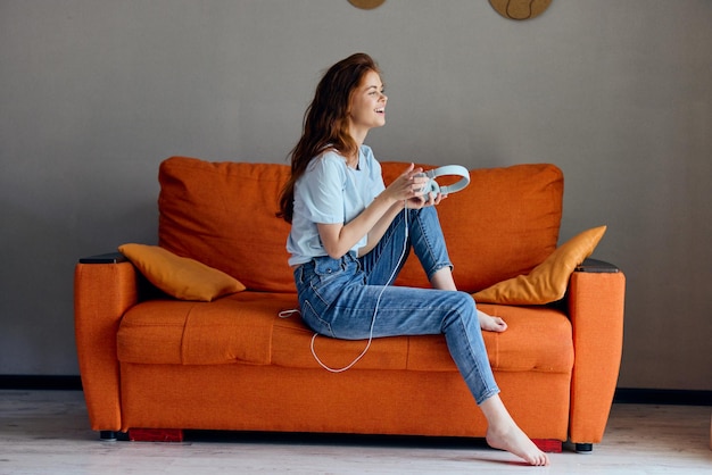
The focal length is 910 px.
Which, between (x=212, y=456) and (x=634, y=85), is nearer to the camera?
(x=212, y=456)

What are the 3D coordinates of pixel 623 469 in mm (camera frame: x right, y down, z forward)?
(786, 683, 2666)

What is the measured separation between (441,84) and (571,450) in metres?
1.61

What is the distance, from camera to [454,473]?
2.58 metres

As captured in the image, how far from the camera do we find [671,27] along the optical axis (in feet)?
12.0

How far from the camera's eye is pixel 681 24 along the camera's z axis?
3645 mm

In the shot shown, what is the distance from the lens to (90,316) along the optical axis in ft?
9.29

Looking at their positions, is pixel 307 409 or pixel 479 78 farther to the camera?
pixel 479 78

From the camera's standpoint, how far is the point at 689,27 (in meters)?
3.64

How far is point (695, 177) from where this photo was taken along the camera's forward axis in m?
3.66

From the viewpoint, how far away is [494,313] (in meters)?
2.83

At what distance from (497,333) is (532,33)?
1.54 meters

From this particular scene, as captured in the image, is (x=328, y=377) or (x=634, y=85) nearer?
(x=328, y=377)

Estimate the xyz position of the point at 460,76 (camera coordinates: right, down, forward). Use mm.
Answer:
(428, -663, 3740)

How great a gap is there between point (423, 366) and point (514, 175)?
995 mm

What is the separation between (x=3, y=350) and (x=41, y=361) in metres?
0.16

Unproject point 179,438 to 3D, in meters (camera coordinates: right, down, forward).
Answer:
(-0.56, 0.63, 2.87)

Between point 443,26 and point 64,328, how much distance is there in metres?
2.02

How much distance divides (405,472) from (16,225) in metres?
2.11

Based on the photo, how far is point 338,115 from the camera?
2.74 meters

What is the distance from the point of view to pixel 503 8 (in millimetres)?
3705
